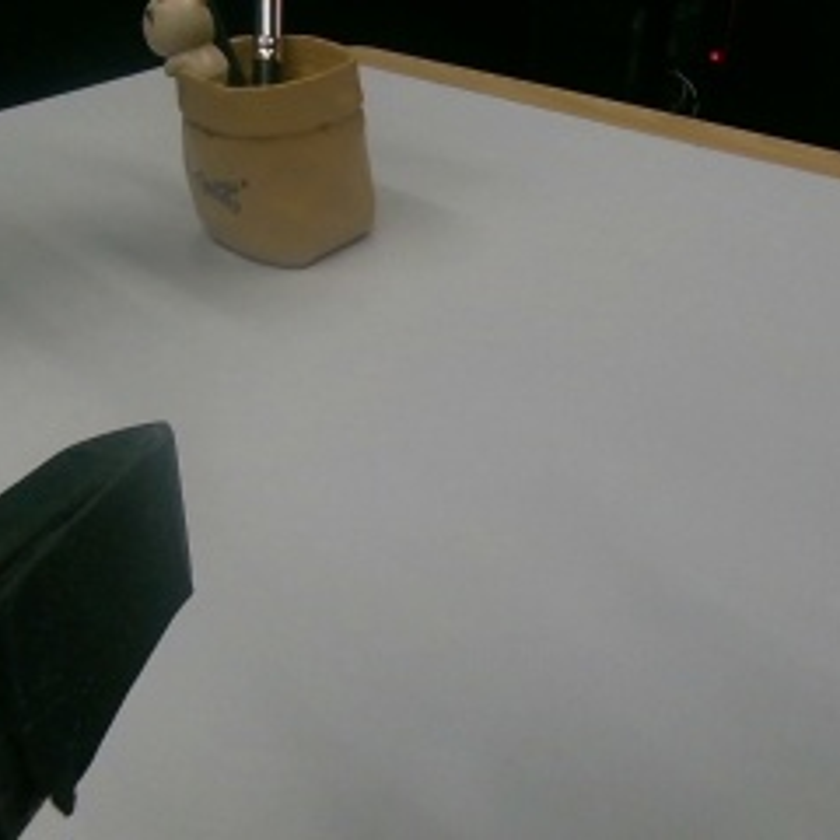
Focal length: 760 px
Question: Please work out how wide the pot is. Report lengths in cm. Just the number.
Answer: 7.5

